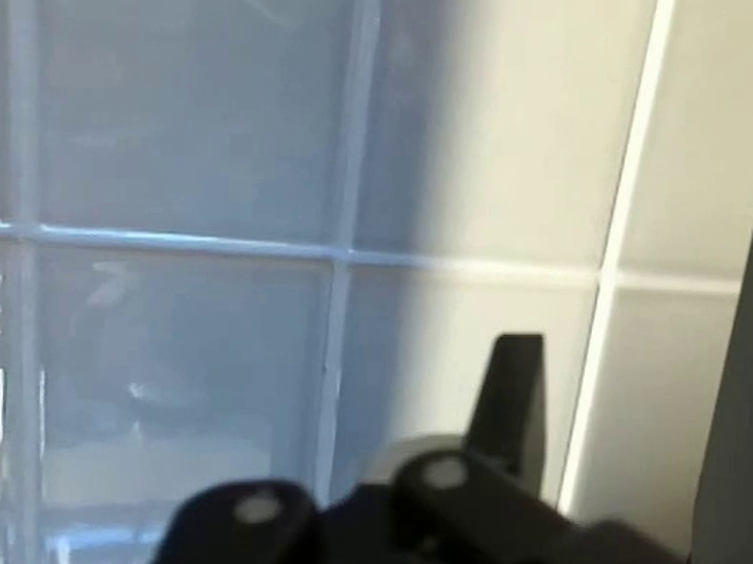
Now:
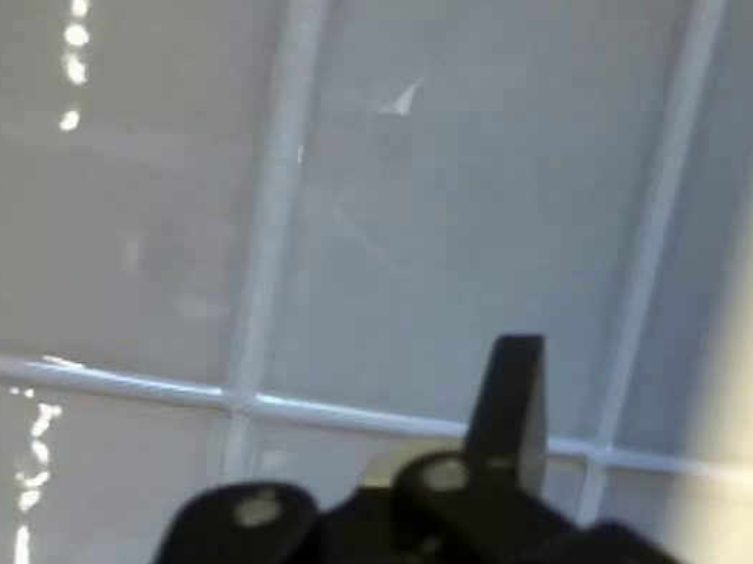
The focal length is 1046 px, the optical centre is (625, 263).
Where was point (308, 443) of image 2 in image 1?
[94, 262]
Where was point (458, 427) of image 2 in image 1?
[219, 241]
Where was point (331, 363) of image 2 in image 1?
[100, 196]
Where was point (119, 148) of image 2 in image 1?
out of view
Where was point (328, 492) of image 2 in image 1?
[116, 300]
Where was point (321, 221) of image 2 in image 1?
[69, 78]
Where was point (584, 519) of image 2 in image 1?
[339, 306]
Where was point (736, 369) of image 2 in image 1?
[452, 177]
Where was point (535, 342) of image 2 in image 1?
on the gripper
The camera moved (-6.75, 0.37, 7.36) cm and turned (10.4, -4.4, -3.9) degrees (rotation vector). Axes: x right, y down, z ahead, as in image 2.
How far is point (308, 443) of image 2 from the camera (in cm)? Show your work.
Same point in image 1: (94, 262)
Lens distortion: small
Corrected for the turn = (94, 262) rotated by (-10.4, 4.4, 3.9) degrees = (180, 418)
Shift in x = 180 - 308 = -128 px
Pixels from centre = 180 - 625 = -445 px
Depth = (focal length * move right - pixels from centre * move ahead) / shift = (1046 * (-6.75) - (-445) * 7.36) / (-128) = (-7060.5 - (-3275.2)) / (-128) = -3785.3 / (-128) = 29.6 cm
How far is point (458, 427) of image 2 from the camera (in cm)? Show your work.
Same point in image 1: (219, 241)
Lens distortion: small
Corrected for the turn = (219, 241) rotated by (-10.4, 4.4, 3.9) degrees = (301, 406)
Shift in x = 301 - 458 = -157 px
Pixels from centre = 301 - 625 = -324 px
Depth = (focal length * move right - pixels from centre * move ahead) / shift = (1046 * (-6.75) - (-324) * 7.36) / (-157) = (-7060.5 - (-2384.64)) / (-157) = -4675.86 / (-157) = 29.8 cm
